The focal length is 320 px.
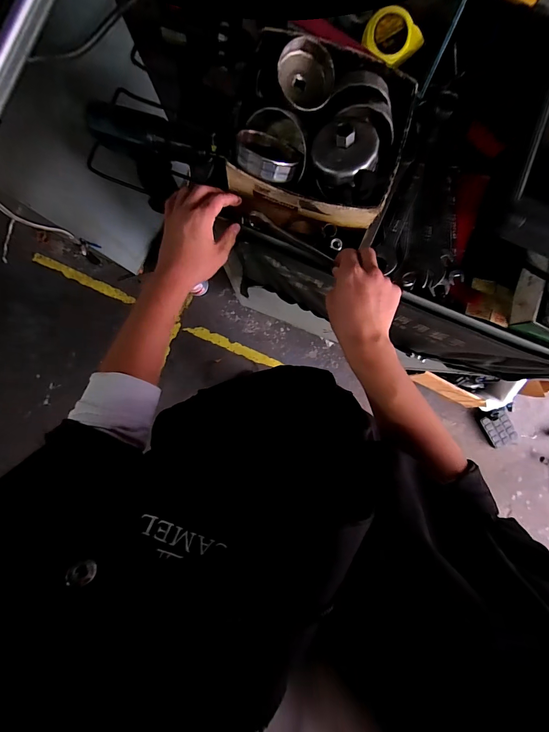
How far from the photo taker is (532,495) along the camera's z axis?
4.943 ft

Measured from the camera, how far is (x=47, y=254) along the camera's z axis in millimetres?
1443

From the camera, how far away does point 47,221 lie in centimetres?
76.3

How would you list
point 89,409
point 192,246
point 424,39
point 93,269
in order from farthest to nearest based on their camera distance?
point 93,269, point 424,39, point 192,246, point 89,409

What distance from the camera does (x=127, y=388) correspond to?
0.364 meters

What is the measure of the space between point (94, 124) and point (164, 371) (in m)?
1.056

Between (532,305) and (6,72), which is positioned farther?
(6,72)

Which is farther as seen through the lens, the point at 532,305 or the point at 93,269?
the point at 93,269

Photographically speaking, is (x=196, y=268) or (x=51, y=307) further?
(x=51, y=307)

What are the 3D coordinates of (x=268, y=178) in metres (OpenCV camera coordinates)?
(-0.007, -0.222, 0.377)

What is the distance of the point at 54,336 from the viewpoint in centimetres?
147.8

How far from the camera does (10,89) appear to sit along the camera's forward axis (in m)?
0.494

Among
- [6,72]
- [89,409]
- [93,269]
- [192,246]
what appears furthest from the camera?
[93,269]

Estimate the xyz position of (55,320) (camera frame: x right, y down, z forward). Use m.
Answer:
(-1.010, -0.208, 1.467)

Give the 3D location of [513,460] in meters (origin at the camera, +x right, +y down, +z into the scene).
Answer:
(1.124, 0.445, 1.498)

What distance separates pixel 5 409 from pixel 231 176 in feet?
5.282

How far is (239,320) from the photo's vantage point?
4.739ft

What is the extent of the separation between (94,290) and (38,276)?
0.789ft

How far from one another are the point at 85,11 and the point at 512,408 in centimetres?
183.3

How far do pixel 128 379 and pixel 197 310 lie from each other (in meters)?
1.109

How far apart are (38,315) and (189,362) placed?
0.720 m

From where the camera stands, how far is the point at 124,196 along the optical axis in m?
0.949

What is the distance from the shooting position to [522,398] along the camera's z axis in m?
1.539
